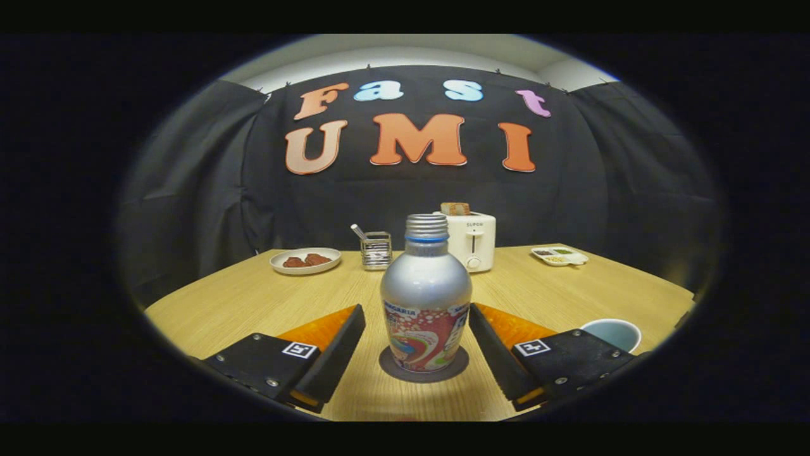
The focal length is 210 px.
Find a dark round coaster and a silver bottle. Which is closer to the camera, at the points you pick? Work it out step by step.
Dark round coaster: at (454, 369), depth ≈ 15.2 cm
Silver bottle: at (426, 289), depth ≈ 11.8 cm
Comparison: 11.8 < 15.2
Answer: silver bottle
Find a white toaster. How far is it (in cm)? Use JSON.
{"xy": [471, 242], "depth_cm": 38.6}
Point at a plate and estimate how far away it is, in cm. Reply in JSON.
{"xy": [327, 252], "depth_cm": 54.7}
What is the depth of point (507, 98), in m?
0.569
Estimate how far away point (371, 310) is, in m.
0.282
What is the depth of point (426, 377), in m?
0.144
